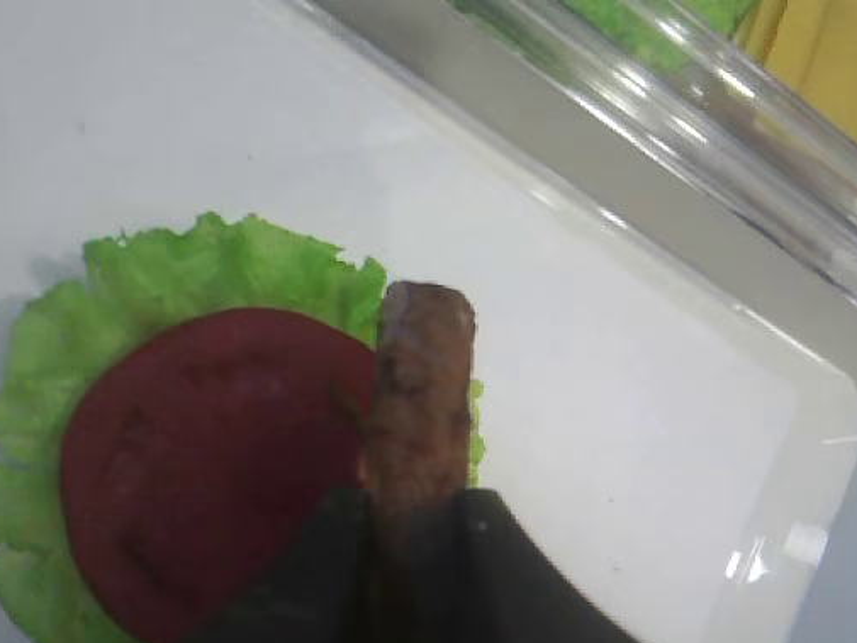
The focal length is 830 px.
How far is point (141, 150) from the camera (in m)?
0.214
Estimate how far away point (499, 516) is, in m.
0.107
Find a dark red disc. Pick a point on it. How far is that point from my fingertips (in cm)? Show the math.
Where the fingertips would meet: pixel (412, 551), depth ≈ 12.2 cm
Dark red disc: pixel (204, 448), depth ≈ 18.6 cm
Ahead = object depth − fingertip depth = 18.6 − 12.2 = 6.4 cm
Right of the fingertips ≈ -4.7 cm
Down from the fingertips ≈ -1.0 cm
Distance = √(ahead² + right² + down²) = √(6.4² + (-4.7)² + (-1.0)²) = 8.0 cm
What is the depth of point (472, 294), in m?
0.243
